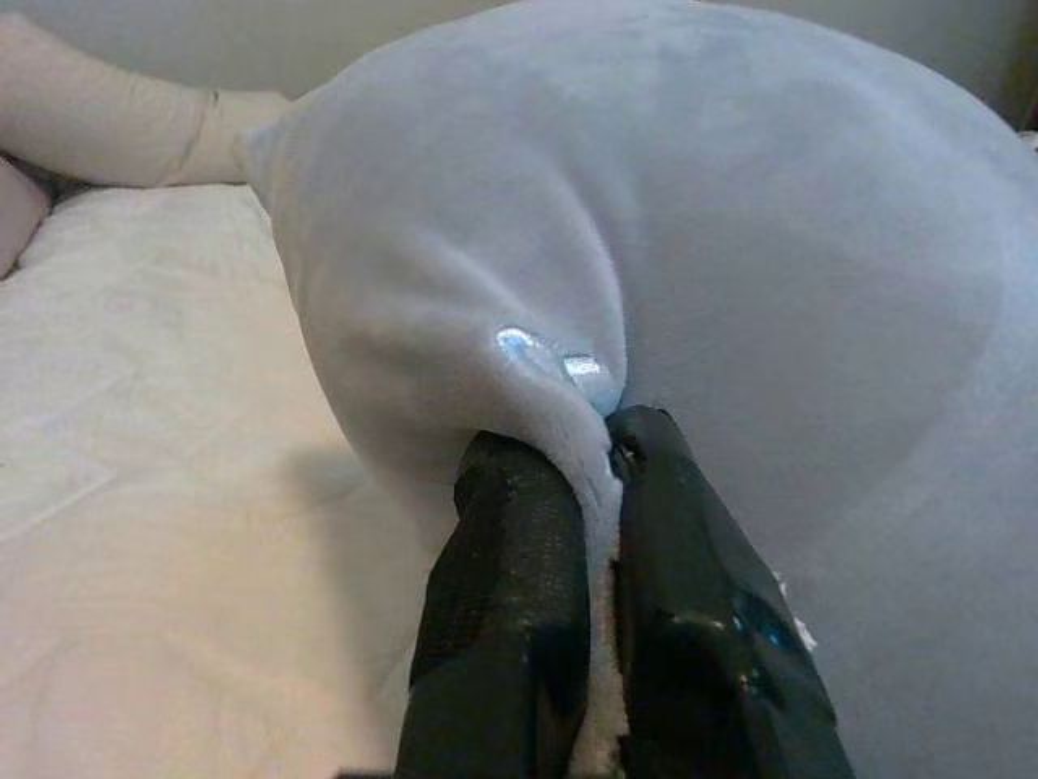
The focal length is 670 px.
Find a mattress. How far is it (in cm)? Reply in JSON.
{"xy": [211, 575], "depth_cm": 35.1}
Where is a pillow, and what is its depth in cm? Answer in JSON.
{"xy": [88, 120], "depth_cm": 88.0}
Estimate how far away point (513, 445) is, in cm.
7.7
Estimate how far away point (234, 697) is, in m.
0.291
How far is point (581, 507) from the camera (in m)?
0.070
